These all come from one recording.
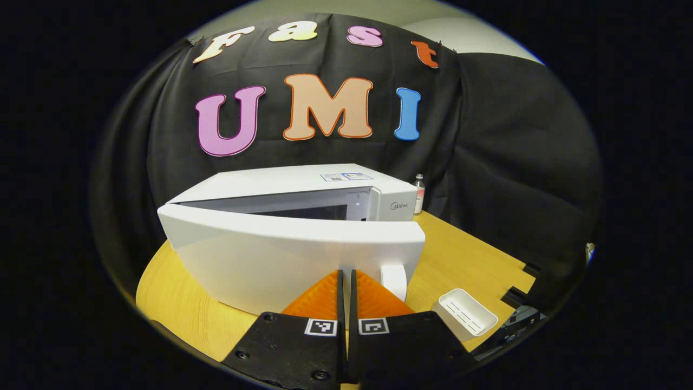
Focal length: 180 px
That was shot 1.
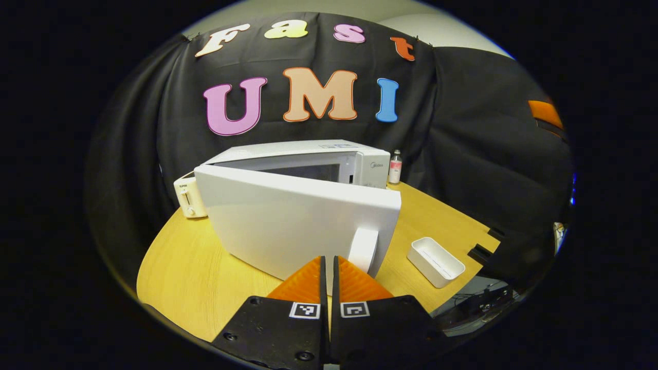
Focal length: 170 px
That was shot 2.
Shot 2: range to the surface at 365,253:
128mm
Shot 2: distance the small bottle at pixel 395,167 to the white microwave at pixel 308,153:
537mm
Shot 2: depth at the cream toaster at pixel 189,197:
394mm
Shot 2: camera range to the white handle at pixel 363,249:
130mm
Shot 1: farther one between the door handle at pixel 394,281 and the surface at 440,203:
The surface at 440,203
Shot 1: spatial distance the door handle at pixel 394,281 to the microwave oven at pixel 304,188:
170mm
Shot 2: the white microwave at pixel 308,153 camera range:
301mm
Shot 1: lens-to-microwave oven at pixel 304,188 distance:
227mm
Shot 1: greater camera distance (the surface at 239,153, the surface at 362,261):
The surface at 239,153
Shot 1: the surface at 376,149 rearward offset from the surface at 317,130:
90mm
